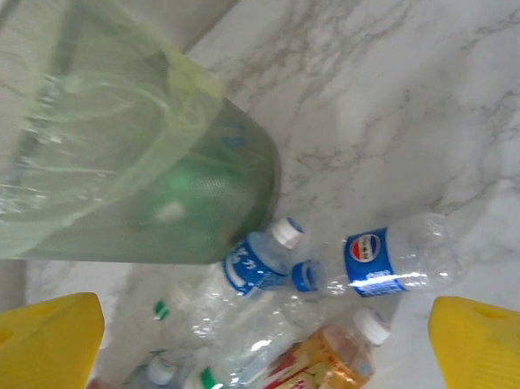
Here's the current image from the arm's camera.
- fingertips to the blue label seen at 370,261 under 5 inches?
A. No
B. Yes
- A
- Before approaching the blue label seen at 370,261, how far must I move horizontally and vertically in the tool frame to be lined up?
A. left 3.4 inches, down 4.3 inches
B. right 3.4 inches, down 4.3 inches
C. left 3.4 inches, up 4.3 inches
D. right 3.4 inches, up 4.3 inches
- B
